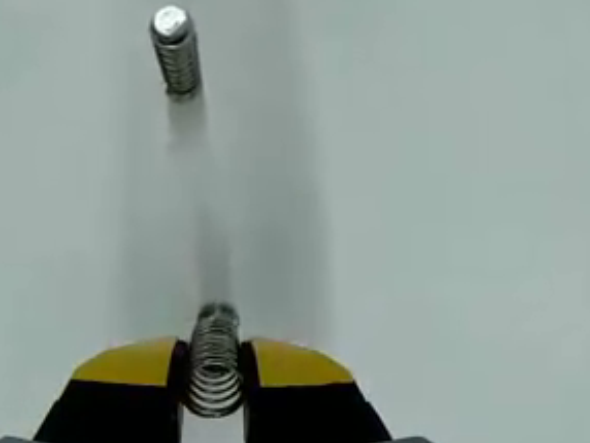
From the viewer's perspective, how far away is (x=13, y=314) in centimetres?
16.2

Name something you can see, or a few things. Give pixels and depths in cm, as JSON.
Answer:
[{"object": "small spring", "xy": [215, 388], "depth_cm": 10.8}]

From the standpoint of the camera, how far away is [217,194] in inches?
7.17

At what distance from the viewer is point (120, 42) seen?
17.9cm

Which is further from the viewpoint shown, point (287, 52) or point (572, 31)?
point (572, 31)

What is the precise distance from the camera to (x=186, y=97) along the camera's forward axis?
0.18 metres

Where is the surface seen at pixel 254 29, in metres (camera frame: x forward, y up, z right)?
(0.191, 0.089, -0.017)

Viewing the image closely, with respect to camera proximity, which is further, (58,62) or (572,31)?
(572,31)

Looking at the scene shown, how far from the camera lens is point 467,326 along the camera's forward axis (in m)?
0.20

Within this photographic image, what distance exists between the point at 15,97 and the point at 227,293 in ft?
0.44

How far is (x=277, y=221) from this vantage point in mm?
186

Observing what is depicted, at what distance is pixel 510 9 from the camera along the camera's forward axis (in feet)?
0.73

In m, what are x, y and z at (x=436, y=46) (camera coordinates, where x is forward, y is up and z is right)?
(0.208, 0.087, 0.077)

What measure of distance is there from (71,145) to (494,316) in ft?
0.71

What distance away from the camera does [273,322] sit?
18.3 centimetres

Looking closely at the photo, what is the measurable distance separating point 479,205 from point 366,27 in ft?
0.34

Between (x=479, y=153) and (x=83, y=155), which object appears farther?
(x=479, y=153)

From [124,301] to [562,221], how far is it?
0.749 ft
